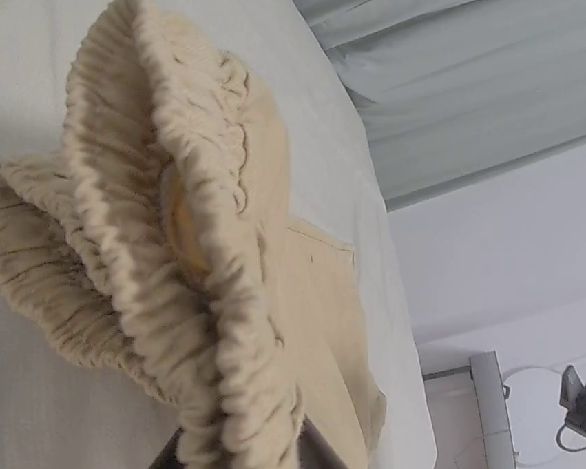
how far behind the surface at (3, 348), depth-wise, is the surface at (494, 131)? No need to be exact.
1.7m
distance from camera to the surface at (471, 430)? No need to be exact.
2.2m
At what distance from the camera does the surface at (503, 113) appear? No need to be exact.
1.6m
camera to the surface at (336, 81) distance pls
No need to be exact.
1.3m
